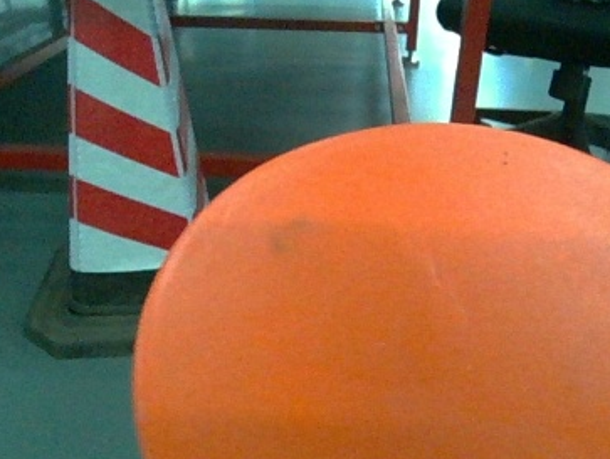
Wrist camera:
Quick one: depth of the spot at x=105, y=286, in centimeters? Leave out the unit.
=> 106.5
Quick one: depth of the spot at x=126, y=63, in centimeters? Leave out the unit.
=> 96.0
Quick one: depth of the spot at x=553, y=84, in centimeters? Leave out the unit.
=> 145.4
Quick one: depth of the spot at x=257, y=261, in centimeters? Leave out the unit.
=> 7.8
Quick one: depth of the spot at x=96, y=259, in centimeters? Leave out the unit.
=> 104.8
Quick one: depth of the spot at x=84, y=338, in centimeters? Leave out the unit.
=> 102.7
